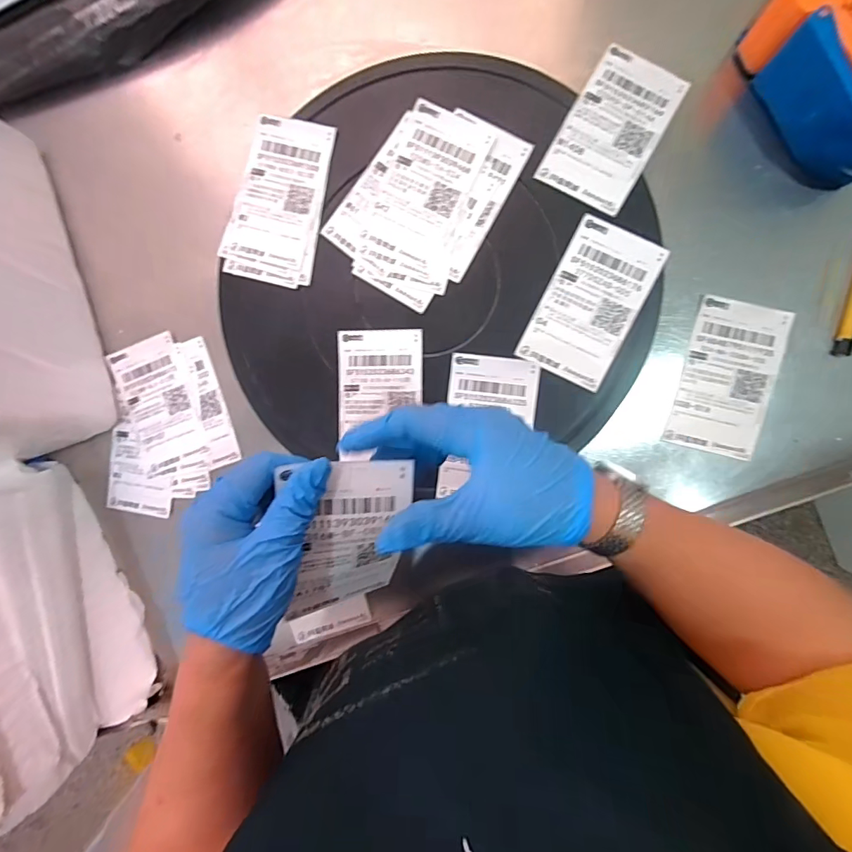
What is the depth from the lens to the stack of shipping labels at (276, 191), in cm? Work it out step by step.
Edges: (294, 118), (260, 282)
Physical size parallel to the image plane ≈ 15.5 cm
Apparent size = √((294 - 260)² + (282 - 118)²) = 167 px
Focal length ≈ 460 px
Depth = focal length × physical size / apparent size = 460 × 15.5 / 167 = 42.7 cm
